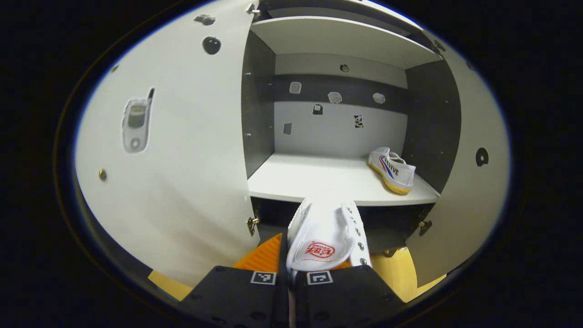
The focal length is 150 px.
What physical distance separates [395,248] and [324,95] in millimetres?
594

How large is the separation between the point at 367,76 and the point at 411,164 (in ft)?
1.240

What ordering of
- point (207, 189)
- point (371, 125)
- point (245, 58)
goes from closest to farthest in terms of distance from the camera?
1. point (207, 189)
2. point (245, 58)
3. point (371, 125)

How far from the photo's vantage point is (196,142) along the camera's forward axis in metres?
0.141

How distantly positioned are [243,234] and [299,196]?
0.162 meters

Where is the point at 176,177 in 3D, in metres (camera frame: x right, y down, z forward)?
(-0.117, 0.014, 0.116)

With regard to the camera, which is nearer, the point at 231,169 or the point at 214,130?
the point at 214,130

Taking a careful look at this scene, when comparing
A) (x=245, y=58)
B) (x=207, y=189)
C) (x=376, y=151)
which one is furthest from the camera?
(x=376, y=151)

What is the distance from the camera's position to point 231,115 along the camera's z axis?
0.199 m

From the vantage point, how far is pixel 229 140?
0.683 feet

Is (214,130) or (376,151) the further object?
(376,151)

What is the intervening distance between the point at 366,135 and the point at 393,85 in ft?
0.841

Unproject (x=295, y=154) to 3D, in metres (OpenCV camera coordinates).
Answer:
(0.016, -0.048, 0.536)

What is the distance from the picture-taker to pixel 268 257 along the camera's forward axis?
86 millimetres

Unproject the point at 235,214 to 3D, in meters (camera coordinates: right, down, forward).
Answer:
(-0.104, 0.104, 0.244)

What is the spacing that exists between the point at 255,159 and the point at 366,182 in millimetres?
288

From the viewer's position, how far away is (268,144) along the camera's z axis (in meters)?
0.464

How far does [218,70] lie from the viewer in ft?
0.449

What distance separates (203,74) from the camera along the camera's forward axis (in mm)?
116

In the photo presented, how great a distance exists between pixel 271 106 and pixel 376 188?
417 mm

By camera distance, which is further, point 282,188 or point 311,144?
point 311,144

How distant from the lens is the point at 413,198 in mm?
230

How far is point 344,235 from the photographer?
4.22 inches
